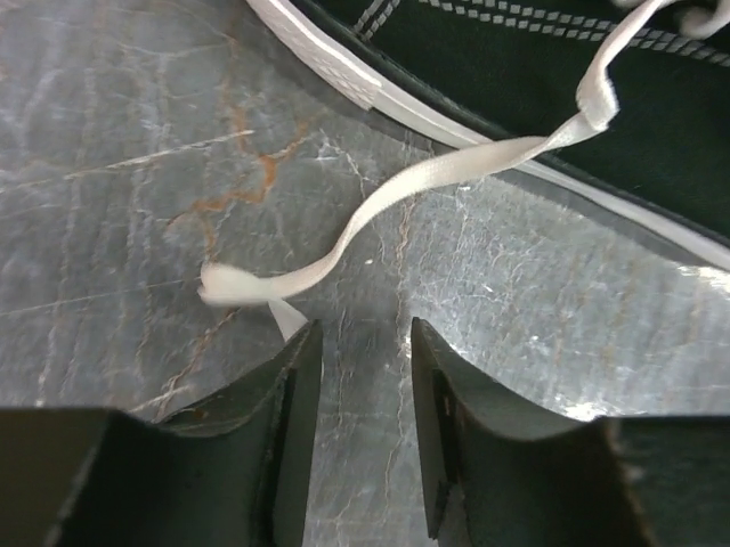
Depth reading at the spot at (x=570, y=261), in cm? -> 16.6 centimeters
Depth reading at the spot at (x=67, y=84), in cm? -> 13.3 centimeters
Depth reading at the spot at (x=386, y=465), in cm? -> 17.2 centimeters
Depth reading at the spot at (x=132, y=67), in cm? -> 13.4 centimeters
